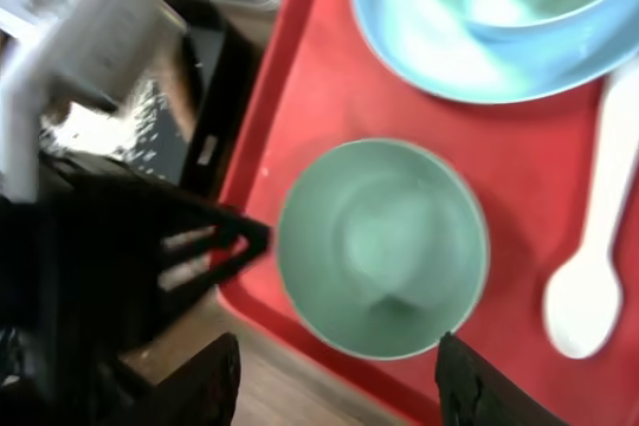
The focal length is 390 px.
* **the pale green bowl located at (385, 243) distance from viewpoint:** 250 millimeters
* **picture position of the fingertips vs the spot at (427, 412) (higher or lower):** Higher
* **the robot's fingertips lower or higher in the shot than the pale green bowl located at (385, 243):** Lower
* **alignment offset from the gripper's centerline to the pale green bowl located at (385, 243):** Right 29 millimeters, down 51 millimeters
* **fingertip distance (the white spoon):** 169 millimeters
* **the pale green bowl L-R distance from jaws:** Right 29 millimeters
